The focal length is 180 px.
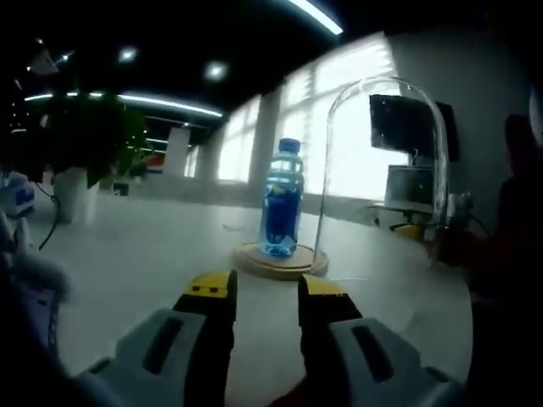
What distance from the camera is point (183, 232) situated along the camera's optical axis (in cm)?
42.2

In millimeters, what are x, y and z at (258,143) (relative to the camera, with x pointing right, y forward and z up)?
(-306, 3087, 928)

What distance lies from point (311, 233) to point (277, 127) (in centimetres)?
233.3

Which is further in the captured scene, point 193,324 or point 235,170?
point 235,170

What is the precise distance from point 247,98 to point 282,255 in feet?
14.099

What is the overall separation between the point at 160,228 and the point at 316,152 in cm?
178.0

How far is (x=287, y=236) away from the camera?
309 mm

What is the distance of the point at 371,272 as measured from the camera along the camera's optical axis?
10.18 inches

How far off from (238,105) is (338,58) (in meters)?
3.011

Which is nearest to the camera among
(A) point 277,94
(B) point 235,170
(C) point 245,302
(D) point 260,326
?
(D) point 260,326

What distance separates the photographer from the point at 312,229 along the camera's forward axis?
28.41 inches

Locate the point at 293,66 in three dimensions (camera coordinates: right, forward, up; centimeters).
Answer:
(31.6, 249.2, 222.3)

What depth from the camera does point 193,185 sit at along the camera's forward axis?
3.611ft

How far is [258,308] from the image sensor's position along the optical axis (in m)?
0.170

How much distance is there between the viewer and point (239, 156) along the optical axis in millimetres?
3682

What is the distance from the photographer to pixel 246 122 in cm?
367.9

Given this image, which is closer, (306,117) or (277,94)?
(306,117)

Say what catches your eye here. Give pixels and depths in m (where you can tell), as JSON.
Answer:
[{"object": "dark monitor", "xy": [411, 127]}, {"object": "potted green plant", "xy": [85, 144]}, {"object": "clear glass dome cover", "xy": [382, 170]}, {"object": "white table", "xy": [136, 254], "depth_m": 0.223}, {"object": "blue Mizone bottle", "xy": [281, 200], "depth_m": 0.300}]
